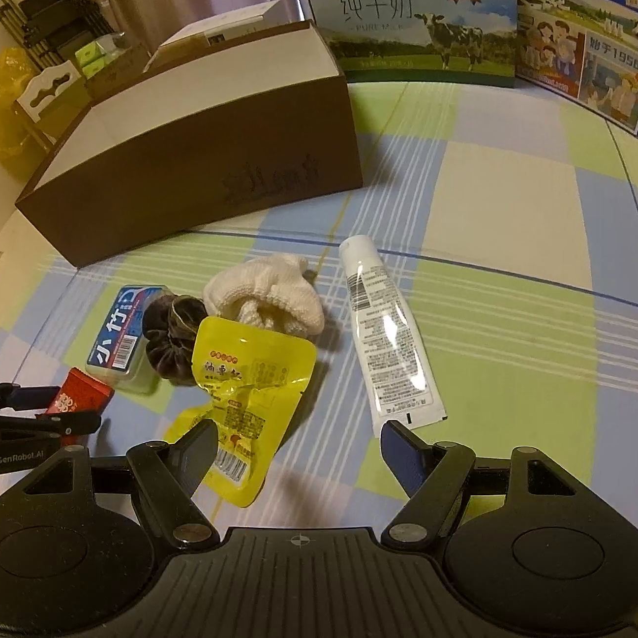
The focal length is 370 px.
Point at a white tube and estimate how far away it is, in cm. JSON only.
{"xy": [392, 354], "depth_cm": 22.9}
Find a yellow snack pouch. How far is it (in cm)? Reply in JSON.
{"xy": [255, 372], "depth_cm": 22.1}
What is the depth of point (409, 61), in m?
0.38
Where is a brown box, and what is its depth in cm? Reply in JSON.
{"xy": [247, 126], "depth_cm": 25.5}
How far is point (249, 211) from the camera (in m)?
0.34
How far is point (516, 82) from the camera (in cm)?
37.5
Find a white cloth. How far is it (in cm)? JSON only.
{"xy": [266, 292], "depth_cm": 21.9}
